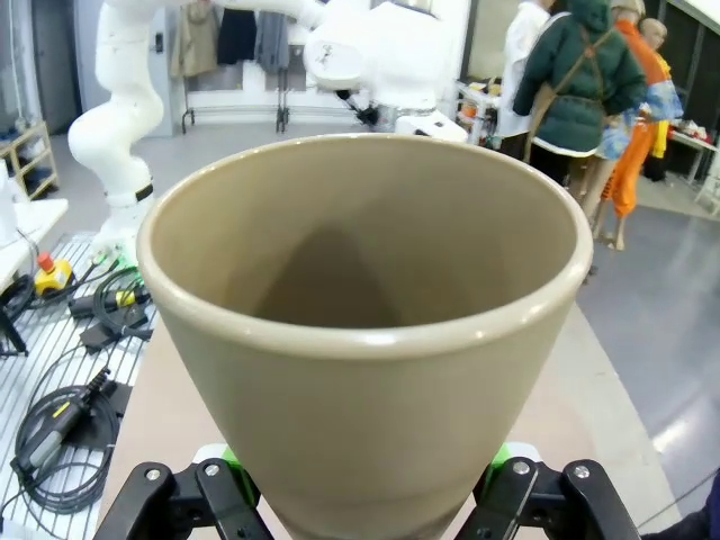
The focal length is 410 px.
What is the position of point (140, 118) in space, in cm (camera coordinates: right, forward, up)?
(-43.9, 68.3, 33.2)

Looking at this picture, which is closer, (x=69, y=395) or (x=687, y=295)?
(x=69, y=395)

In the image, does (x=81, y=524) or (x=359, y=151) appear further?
(x=81, y=524)

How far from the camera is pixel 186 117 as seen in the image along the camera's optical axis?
11.374ft

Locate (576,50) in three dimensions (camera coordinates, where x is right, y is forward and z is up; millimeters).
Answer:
(870, 1301, 955)

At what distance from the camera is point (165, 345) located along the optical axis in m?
0.523

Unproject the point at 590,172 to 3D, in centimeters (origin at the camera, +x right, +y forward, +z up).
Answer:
(121.4, 188.6, 60.2)

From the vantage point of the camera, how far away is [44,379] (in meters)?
0.595

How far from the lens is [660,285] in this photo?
7.194 ft

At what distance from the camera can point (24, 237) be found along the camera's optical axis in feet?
2.702

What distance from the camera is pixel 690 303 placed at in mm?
2077

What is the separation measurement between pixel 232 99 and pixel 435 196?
3.980 meters

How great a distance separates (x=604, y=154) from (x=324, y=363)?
7.237 feet

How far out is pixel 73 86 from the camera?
142.72 inches

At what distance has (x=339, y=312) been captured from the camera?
13.3 centimetres

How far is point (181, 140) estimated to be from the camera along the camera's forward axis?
3.266 m

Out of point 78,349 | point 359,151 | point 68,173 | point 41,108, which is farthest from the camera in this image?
point 41,108

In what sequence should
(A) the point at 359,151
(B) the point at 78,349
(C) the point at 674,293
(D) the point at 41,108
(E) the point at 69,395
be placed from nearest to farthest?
(A) the point at 359,151, (E) the point at 69,395, (B) the point at 78,349, (C) the point at 674,293, (D) the point at 41,108

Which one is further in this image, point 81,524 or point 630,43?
point 630,43

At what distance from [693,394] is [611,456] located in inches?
28.16

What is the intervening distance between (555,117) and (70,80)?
502.7 centimetres

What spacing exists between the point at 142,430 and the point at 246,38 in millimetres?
3587

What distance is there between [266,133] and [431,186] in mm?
3704
